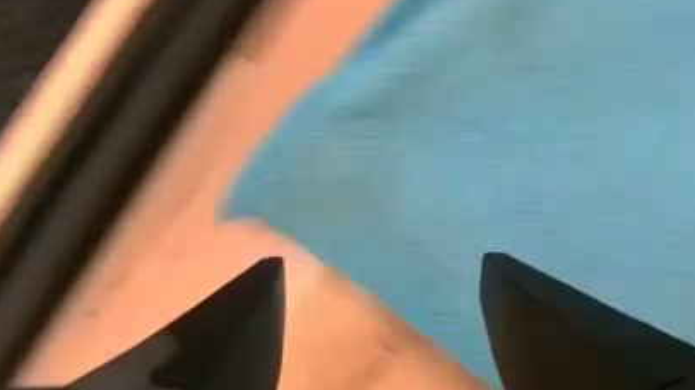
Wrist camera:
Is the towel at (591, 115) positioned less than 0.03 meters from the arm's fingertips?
nope

